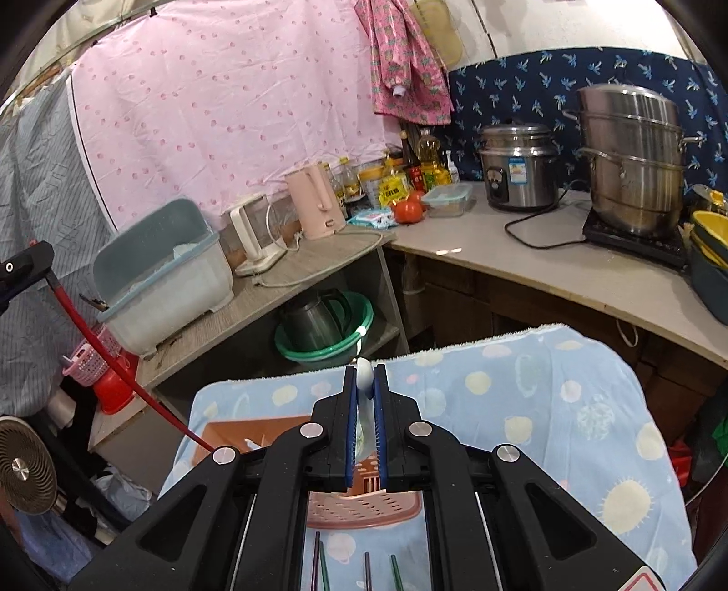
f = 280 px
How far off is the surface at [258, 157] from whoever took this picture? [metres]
Roughly 0.825 metres from the viewpoint.
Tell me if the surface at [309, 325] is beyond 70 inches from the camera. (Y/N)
N
